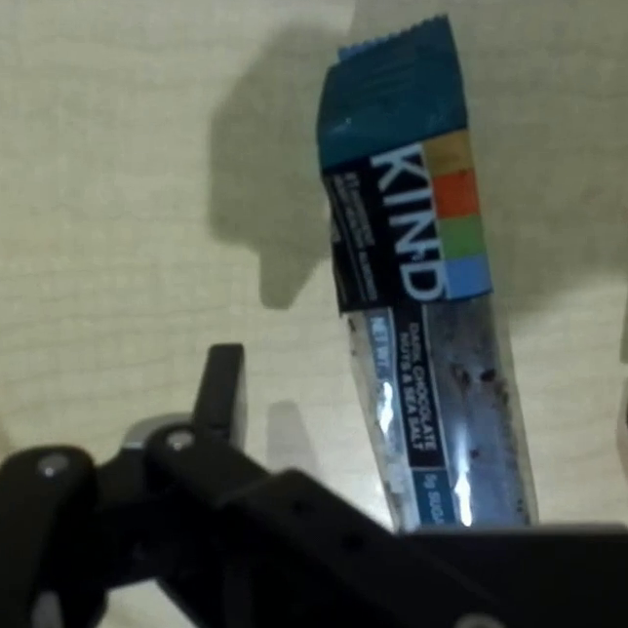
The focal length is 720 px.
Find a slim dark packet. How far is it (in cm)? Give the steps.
Pixel: (411, 273)
Opposite edges: (336, 296), (488, 269)
Apparent size = sqrt((488 - 336)**2 + (296 - 269)**2) = 154 px
Actual size ~ 3.7 cm
Depth = focal length * actual size / apparent size = 720 * 3.7 / 154 = 17.3 cm
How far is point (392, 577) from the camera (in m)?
0.078
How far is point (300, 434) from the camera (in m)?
0.200
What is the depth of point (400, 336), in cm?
16.8
